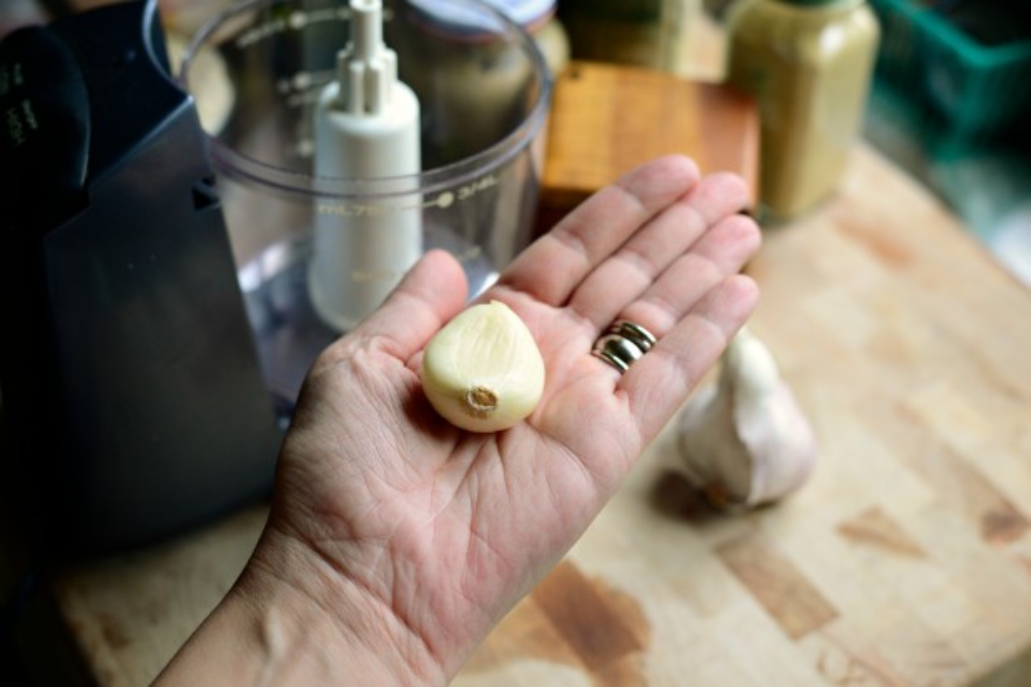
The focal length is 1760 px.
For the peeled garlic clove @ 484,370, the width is 3.3 centimetres.
